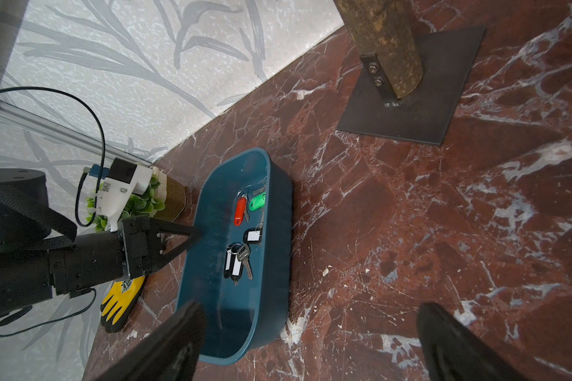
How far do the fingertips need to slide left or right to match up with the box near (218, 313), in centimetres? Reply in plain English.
Lining my fingers up with the box near (218, 313) takes a sideways move of 14.3 centimetres left.
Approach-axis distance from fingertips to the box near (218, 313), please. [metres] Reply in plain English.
Only counting the approach direction, the box near (218, 313) is forward of the fingertip plane by 0.164 metres.
